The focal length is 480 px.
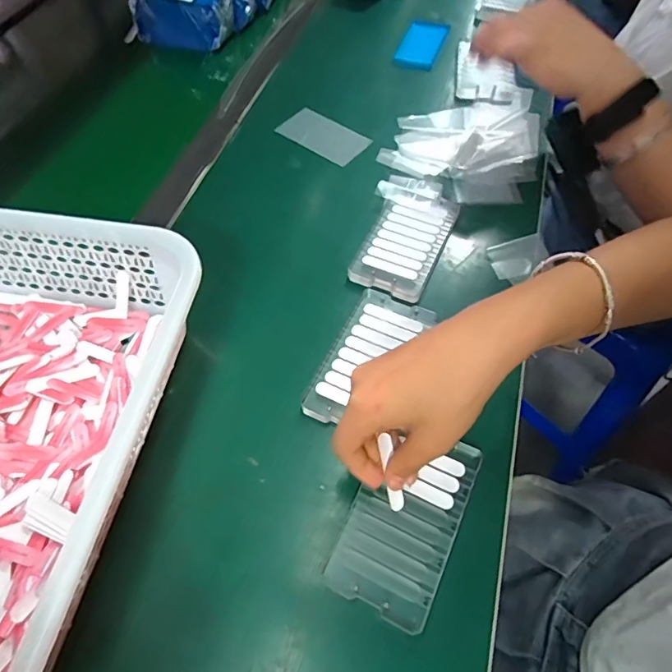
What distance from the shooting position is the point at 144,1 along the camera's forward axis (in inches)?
24.68

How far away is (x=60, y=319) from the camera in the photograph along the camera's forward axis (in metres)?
0.41

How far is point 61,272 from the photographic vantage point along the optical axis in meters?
0.40

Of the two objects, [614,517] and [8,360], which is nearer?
[8,360]

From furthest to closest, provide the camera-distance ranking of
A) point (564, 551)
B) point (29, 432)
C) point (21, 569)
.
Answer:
point (564, 551) → point (29, 432) → point (21, 569)

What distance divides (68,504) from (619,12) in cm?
93.2

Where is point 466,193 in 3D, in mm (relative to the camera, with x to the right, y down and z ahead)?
(132, -145, 490)

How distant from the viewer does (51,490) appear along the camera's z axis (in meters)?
0.32

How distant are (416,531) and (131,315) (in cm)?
28.6

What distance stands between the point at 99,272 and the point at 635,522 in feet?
1.72

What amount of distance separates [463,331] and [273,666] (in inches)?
8.92

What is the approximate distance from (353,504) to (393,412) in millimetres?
93

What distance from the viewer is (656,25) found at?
1.659 feet

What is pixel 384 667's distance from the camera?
0.28 meters

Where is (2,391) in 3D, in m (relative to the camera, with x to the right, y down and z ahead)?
(-0.250, 0.042, 0.363)

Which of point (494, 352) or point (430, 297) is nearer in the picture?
point (494, 352)

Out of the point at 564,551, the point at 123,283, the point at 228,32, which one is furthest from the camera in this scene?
the point at 228,32

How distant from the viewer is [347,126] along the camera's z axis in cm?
55.7

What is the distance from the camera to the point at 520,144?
1.720 ft

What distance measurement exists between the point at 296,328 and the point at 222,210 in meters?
0.17

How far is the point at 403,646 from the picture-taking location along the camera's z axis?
0.29 metres

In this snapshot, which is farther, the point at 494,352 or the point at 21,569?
the point at 21,569

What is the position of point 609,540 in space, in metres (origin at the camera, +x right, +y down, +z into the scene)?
(0.251, 0.187, 0.443)
